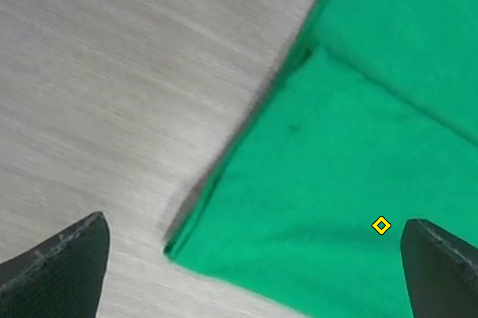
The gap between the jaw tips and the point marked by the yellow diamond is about 160 mm.
